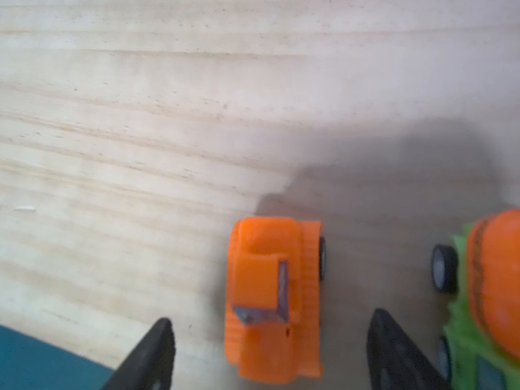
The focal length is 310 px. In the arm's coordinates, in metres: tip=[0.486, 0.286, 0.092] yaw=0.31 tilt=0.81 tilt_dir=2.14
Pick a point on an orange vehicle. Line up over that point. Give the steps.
Orange vehicle: pixel (276, 255)
Spot straight below the gripper: (262, 332)
Error right in the image ≈ 0.009 m
Error up in the image ≈ 0.021 m
Image right, in the arm's axes = (cos(yaw), sin(yaw)) = (cos(0.31), sin(0.31)) = (0.952, 0.305)
Image up, in the arm's axes = (-sin(yaw), cos(yaw)) = (-0.305, 0.952)
Move = error right × image right + error up × image up = 0.009 × (0.952, 0.305) + 0.021 × (-0.305, 0.952) = (0.002, 0.023) m
Goal = tip + move = (0.486, 0.286) + (0.002, 0.023) = (0.488, 0.309) m
Length of the move = √(0.002² + 0.023²) = 0.023 m
Lined up to begin with (within 0.02 m)? 0.023 ≥ 0.02, so no
